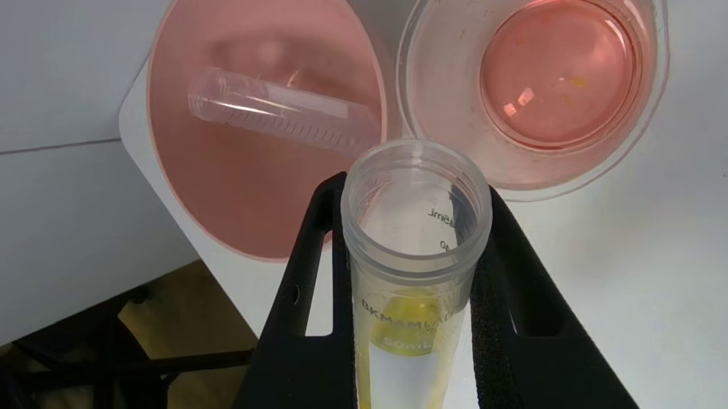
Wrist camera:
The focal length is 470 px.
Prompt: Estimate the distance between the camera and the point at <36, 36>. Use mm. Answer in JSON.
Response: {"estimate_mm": 280}

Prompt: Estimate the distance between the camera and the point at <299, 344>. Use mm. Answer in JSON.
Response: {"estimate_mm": 78}

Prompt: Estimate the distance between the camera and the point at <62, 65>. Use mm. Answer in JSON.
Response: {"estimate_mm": 311}

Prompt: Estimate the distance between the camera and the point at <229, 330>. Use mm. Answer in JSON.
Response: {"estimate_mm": 1562}

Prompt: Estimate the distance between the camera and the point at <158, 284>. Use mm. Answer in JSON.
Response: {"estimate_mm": 1684}

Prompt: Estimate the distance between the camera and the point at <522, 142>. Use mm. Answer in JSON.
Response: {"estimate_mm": 254}

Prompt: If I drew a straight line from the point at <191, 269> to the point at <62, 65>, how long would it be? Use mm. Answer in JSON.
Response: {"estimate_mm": 1358}

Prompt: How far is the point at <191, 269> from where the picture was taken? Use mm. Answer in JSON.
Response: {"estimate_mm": 1579}

